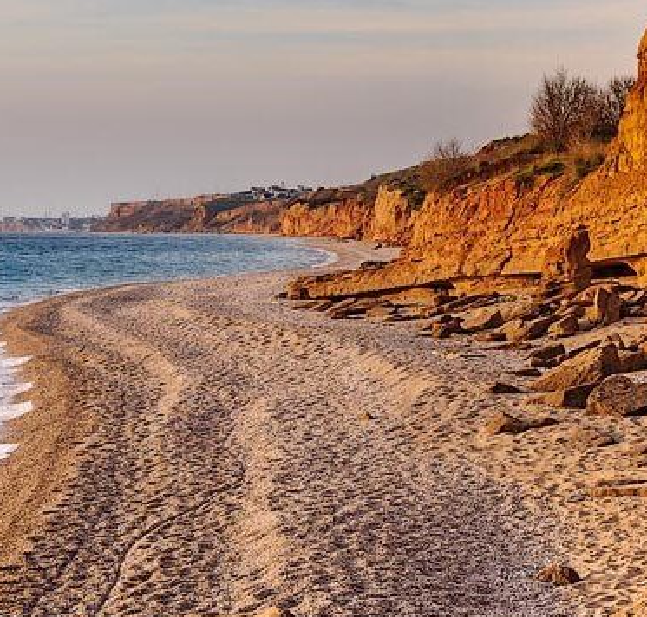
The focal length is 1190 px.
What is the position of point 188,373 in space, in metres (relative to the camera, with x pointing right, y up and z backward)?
(-3.34, -1.58, -29.52)

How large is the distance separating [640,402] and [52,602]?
9.95 meters

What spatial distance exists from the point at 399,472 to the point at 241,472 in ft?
8.12

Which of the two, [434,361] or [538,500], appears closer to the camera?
[538,500]

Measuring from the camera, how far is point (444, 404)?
2136 cm

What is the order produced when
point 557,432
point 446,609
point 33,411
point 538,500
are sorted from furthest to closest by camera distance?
point 33,411, point 557,432, point 538,500, point 446,609

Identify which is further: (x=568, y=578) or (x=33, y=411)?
(x=33, y=411)

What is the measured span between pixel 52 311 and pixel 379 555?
41.5 m

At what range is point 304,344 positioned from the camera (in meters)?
33.2

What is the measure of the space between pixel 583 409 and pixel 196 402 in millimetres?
8820

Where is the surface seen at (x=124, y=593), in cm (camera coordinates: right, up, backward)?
(-204, -289, -1240)

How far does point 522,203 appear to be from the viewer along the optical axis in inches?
1810

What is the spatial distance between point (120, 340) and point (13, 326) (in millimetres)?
9385

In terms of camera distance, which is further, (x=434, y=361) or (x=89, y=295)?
(x=89, y=295)

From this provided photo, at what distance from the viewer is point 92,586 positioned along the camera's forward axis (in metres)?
12.8

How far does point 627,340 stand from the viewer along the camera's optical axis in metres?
25.7

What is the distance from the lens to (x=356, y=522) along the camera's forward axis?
1425cm

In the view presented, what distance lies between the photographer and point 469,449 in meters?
17.9

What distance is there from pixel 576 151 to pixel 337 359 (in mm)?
21948

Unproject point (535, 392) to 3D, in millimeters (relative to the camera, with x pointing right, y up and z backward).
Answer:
(3705, -1451, -21113)

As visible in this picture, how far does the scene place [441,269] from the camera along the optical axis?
4467 centimetres

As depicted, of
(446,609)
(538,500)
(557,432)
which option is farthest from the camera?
(557,432)

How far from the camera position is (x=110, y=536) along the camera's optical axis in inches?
584
